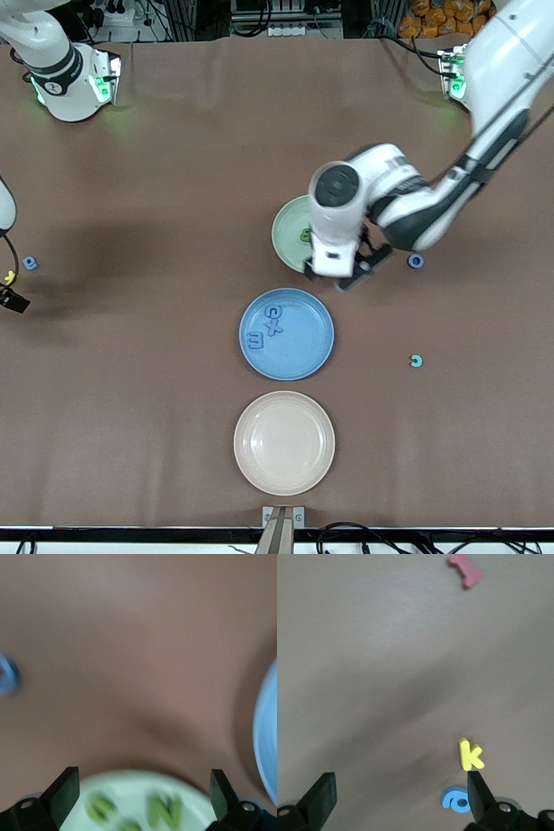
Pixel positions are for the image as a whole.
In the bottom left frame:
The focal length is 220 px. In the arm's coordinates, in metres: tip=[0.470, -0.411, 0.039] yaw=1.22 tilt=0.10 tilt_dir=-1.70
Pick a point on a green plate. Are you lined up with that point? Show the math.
Green plate: at (135, 784)
Going straight down, the gripper lands at: (152, 758)
Error right in the picture: about -0.015 m
Error up in the picture: about -0.020 m
Picture right, in the arm's axes = (cos(yaw), sin(yaw)) = (cos(1.22), sin(1.22)) = (0.344, 0.939)
Picture up, in the arm's axes = (-sin(yaw), cos(yaw)) = (-0.939, 0.344)
Move = error right * picture right + error up * picture up = -0.015 * (0.344, 0.939) + (-0.020) * (-0.939, 0.344) = (0.014, -0.021) m
Target = tip + move = (0.470, -0.411) + (0.014, -0.021) = (0.484, -0.432) m
Length of the move = sqrt(0.014^2 + (-0.021)^2) = 0.025 m
Lined up (within 0.02 m)? 0.025 >= 0.02, so no
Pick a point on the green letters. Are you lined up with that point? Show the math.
Green letters: at (167, 811)
Going straight down, the gripper lands at: (152, 758)
Error right in the picture: about 0.013 m
Error up in the picture: about -0.046 m
Picture right, in the arm's axes = (cos(yaw), sin(yaw)) = (cos(1.22), sin(1.22)) = (0.344, 0.939)
Picture up, in the arm's axes = (-sin(yaw), cos(yaw)) = (-0.939, 0.344)
Move = error right * picture right + error up * picture up = 0.013 * (0.344, 0.939) + (-0.046) * (-0.939, 0.344) = (0.048, -0.004) m
Target = tip + move = (0.470, -0.411) + (0.048, -0.004) = (0.518, -0.415) m
Length of the move = sqrt(0.048^2 + (-0.004)^2) = 0.048 m
Lined up (within 0.02 m)? 0.048 >= 0.02, so no
